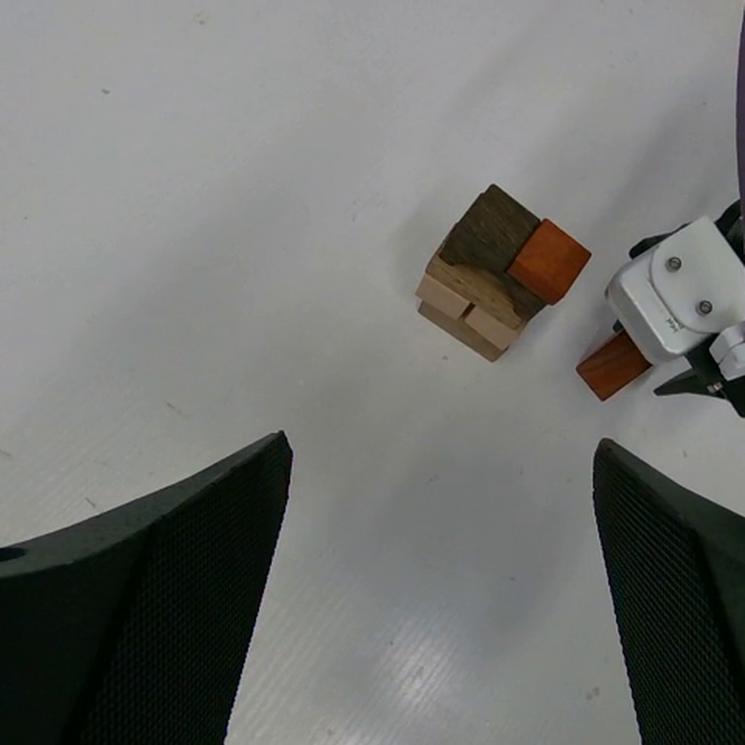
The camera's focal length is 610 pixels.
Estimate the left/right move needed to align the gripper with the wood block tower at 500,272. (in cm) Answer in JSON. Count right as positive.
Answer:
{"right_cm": 2.3}
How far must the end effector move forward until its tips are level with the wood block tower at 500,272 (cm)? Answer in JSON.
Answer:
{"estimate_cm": 14.9}
